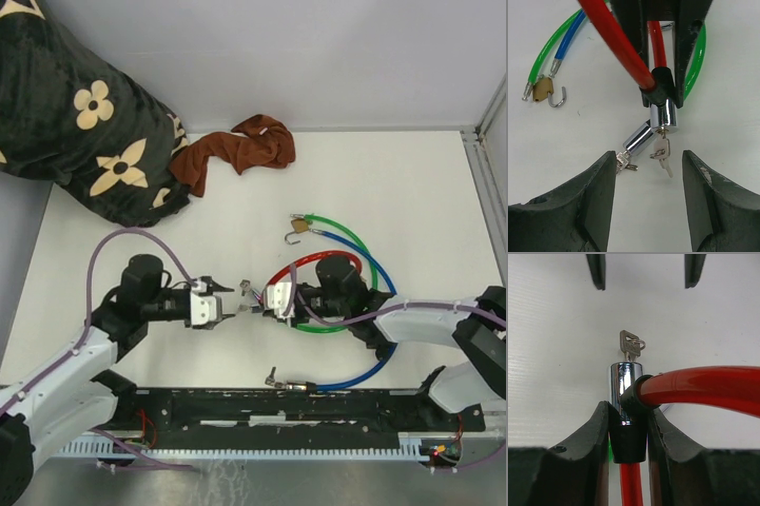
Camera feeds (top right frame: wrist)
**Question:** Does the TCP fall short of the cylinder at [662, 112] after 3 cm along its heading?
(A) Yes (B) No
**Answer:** (A)

